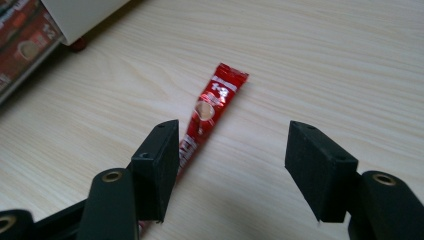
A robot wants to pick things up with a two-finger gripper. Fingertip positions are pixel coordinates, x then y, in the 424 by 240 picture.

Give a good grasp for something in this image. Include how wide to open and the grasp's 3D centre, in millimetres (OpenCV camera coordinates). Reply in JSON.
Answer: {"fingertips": [[184, 104], [235, 125]], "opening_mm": 44, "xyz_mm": [-1, -5, 167]}

